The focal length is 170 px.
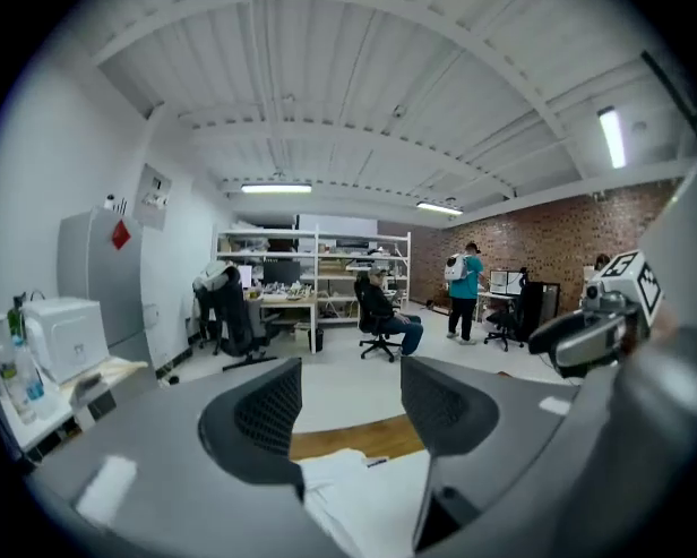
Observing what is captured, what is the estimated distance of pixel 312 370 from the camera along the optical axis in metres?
1.603

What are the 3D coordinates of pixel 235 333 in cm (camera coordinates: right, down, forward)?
(-89.1, 43.0, 117.0)

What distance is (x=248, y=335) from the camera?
1.223 meters

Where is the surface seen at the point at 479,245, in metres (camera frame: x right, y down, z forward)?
(2.817, -0.737, 3.082)

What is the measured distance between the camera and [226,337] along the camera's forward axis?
1148 millimetres

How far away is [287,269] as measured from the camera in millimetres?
2306

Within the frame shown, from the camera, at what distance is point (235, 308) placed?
1176 mm

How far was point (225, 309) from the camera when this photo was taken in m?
1.147

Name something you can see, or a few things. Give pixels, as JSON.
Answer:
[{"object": "white cloth", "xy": [362, 491]}]

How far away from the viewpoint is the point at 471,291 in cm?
209.9

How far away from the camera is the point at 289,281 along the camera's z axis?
7.562ft
